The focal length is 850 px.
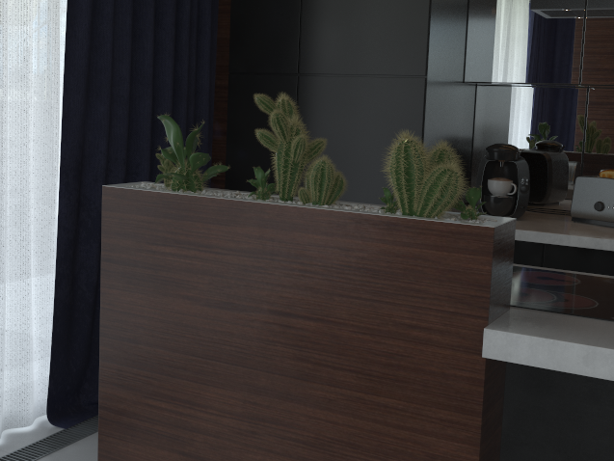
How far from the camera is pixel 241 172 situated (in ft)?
12.4

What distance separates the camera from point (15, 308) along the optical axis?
2974 millimetres

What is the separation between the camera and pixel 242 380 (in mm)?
2067

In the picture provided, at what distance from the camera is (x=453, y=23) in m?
3.57

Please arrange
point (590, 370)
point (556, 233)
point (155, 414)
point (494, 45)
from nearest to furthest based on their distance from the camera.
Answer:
point (590, 370), point (155, 414), point (556, 233), point (494, 45)

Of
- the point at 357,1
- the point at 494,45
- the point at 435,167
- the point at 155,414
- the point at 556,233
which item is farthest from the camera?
the point at 494,45

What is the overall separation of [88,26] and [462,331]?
189 centimetres

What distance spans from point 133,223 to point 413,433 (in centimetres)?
87

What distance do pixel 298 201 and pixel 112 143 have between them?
143cm

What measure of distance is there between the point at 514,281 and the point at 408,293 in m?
0.50

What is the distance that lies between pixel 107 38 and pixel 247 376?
1603 millimetres

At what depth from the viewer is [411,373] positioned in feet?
6.09

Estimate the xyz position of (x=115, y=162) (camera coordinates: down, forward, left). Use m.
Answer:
(-0.26, 3.25, 0.74)

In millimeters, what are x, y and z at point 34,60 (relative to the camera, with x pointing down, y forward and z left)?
(-594, 2931, 953)

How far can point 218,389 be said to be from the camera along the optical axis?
210cm

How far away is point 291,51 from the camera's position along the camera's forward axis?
142 inches

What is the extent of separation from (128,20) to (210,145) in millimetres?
810

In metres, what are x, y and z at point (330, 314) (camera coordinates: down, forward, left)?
(0.19, 1.93, -0.05)

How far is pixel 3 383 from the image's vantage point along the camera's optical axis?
115 inches

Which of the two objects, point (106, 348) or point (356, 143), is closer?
point (106, 348)

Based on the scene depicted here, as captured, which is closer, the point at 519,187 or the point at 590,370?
the point at 590,370

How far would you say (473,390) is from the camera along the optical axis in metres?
1.80

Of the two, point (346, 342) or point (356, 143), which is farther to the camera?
point (356, 143)
